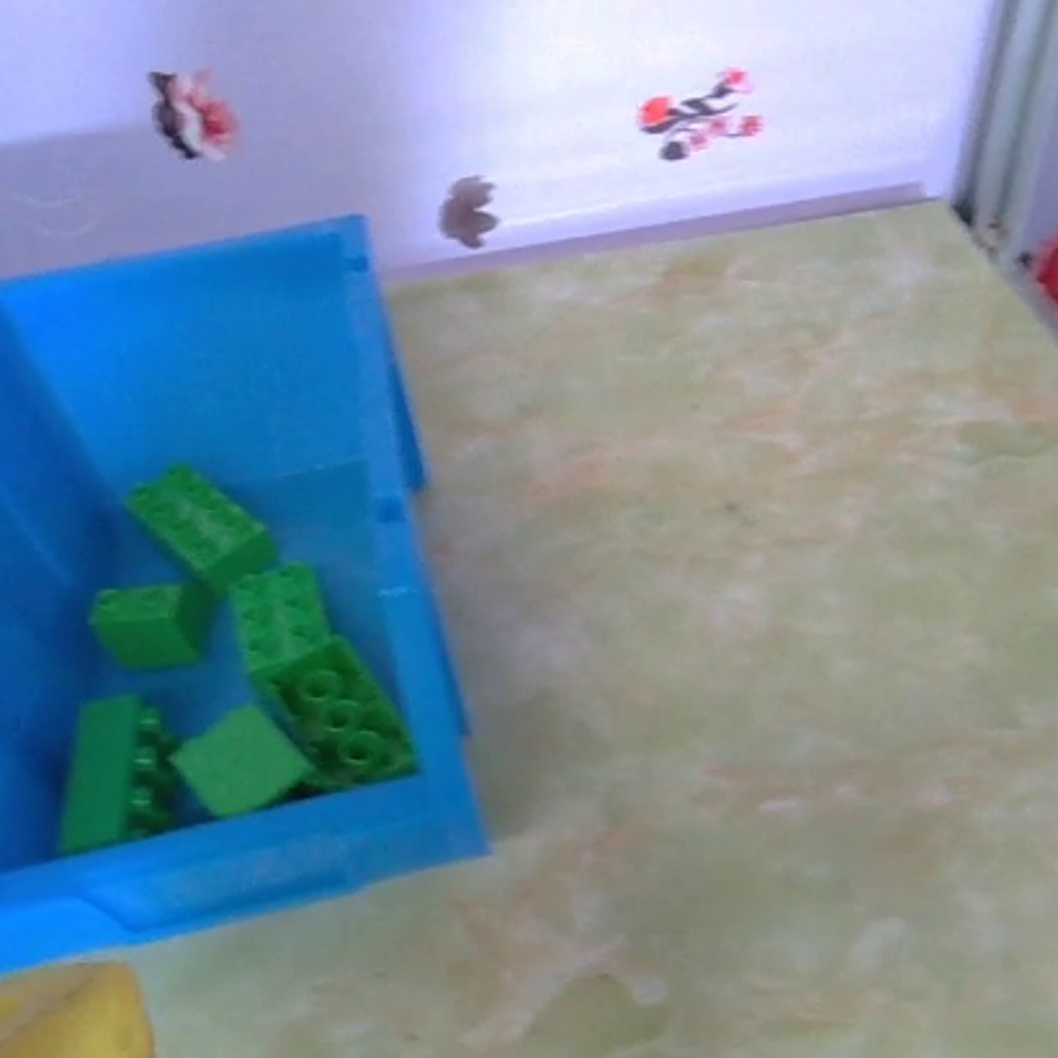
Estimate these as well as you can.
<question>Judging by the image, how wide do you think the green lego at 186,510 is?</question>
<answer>Close to 3.2 centimeters.</answer>
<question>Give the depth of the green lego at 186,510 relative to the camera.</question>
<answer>Approximately 41.4 centimeters.</answer>
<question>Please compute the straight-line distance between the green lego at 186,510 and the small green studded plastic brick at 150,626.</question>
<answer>Around 6.3 centimeters, point to point.</answer>
